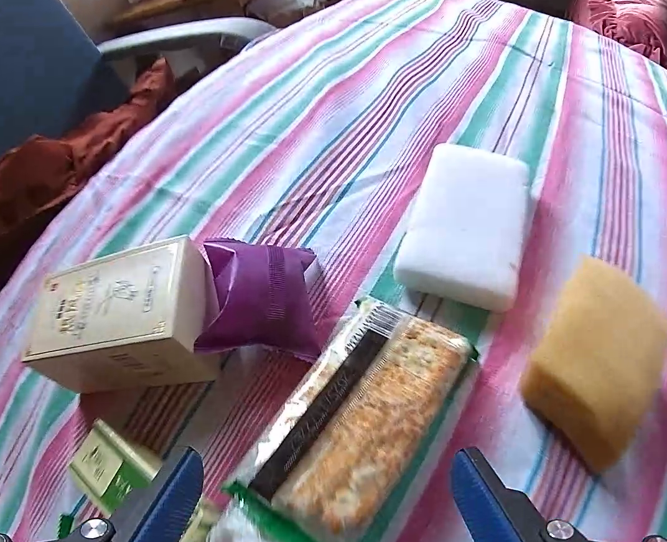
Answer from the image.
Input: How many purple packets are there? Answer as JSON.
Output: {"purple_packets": 1}
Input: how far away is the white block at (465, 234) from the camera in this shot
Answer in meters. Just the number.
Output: 0.175
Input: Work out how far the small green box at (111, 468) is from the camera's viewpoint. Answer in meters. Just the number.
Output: 0.123
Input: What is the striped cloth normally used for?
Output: It is normally used to cover and protect a table.
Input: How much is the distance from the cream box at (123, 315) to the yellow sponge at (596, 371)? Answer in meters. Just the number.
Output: 0.186
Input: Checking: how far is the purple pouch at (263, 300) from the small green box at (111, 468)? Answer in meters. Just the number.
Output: 0.098
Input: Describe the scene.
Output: Several small items lie on a striped pink, green and white tablecloth, including a cream box, a purple packet, a clear pack of crackers, a white block and a yellow sponge-like block. A small green and cream box is partly visible near the gripper at the bottom. Reddish fabric and part of a chair show in the background.
